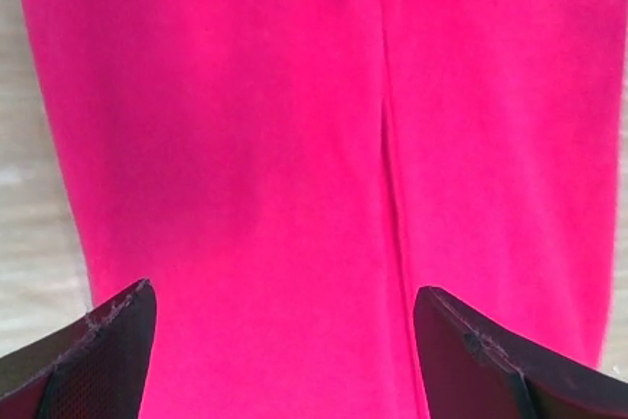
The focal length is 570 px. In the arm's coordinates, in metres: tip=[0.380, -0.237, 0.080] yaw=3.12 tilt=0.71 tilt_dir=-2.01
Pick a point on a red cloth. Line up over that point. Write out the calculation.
Red cloth: pixel (331, 94)
Going straight down, the gripper lands at: (233, 239)
Offset right in the image ≈ 0.035 m
Offset up in the image ≈ 0.051 m
Image right, in the arm's axes = (cos(yaw), sin(yaw)) = (cos(3.12), sin(3.12)) = (-1.000, 0.022)
Image up, in the arm's axes = (-sin(yaw), cos(yaw)) = (-0.022, -1.000)
Move = offset right * image right + offset up * image up = 0.035 * (-1.000, 0.022) + 0.051 * (-0.022, -1.000) = (-0.036, -0.050) m
Goal = tip + move = (0.380, -0.237) + (-0.036, -0.050) = (0.344, -0.287) m
Distance to move = sqrt((-0.036)^2 + (-0.050)^2) = 0.062 m
Lined up before the move (within 0.02 m)? 0.062 >= 0.02, so no
